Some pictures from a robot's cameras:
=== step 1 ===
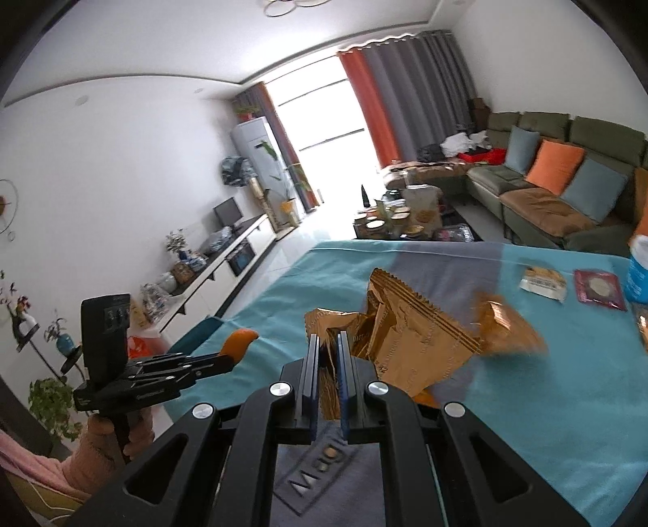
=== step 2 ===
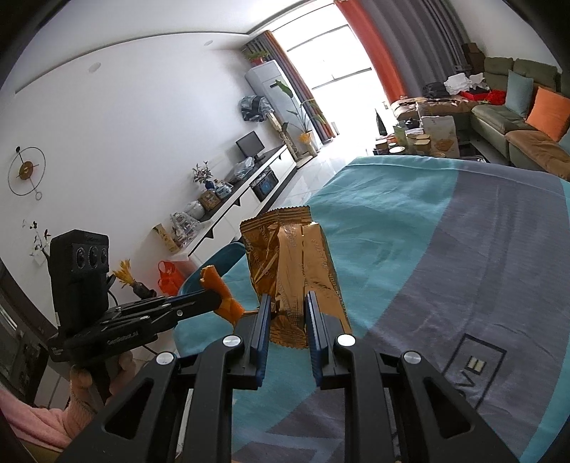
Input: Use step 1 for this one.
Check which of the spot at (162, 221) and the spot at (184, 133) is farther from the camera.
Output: The spot at (184, 133).
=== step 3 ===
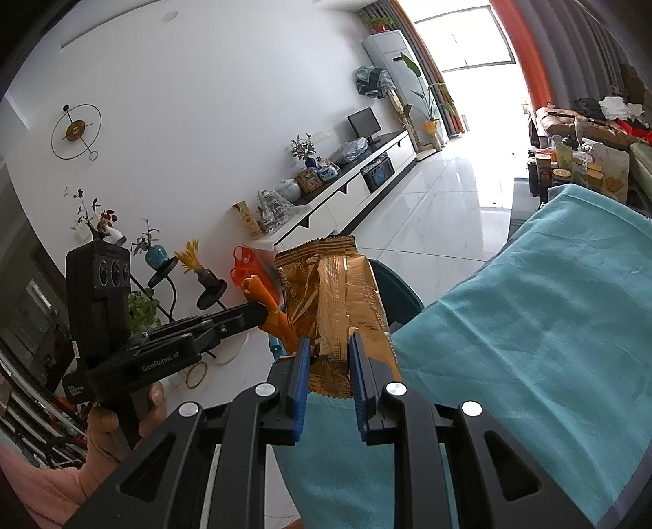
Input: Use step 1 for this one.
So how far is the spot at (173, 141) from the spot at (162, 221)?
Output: About 0.98 m.
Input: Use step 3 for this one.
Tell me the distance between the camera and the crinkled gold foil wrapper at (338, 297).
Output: About 0.14 m.
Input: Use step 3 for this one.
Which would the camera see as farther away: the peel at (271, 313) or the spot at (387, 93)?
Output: The spot at (387, 93).
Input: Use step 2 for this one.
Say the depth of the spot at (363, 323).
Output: About 0.14 m.
